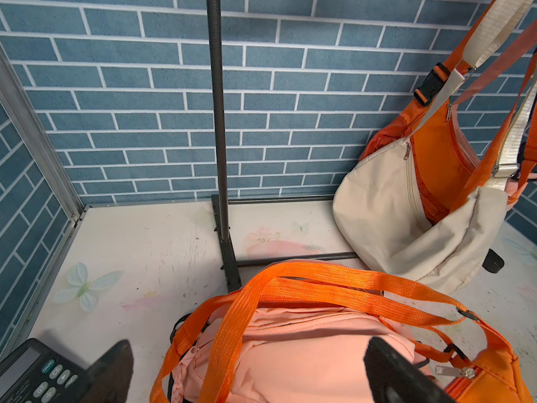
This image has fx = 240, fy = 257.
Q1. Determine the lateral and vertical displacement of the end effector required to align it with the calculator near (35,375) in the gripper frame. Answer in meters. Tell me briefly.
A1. The gripper should go 0.29m to the left and 0.25m down.

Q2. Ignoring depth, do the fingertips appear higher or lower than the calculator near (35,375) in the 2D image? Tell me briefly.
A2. The fingertips are higher in the 2D image.

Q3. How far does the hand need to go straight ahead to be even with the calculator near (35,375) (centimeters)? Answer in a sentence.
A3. Along the gripper's pointing direction, the calculator near (35,375) lies ahead of the fingertips by 13cm.

